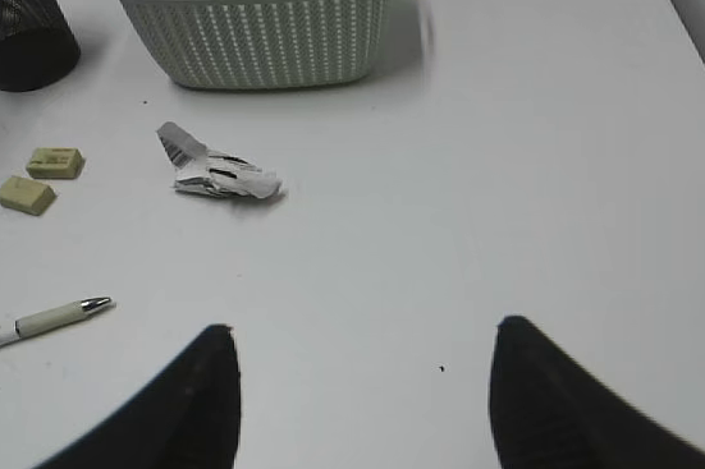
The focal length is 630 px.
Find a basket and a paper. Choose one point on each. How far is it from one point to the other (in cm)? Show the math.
Basket: at (223, 19), depth ~ 44.7 cm
Paper: at (211, 173), depth ~ 43.5 cm
Offset across the image ~ 11.0 cm
Depth offset = 44.7 - 43.5 = 1.2 cm
Total distance = sqrt(offset across the image**2 + depth offset**2) = sqrt(11.0**2 + 1.2**2) = 11.1 cm
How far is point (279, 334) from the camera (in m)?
0.378
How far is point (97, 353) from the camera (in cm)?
37.6
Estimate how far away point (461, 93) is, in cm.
50.0
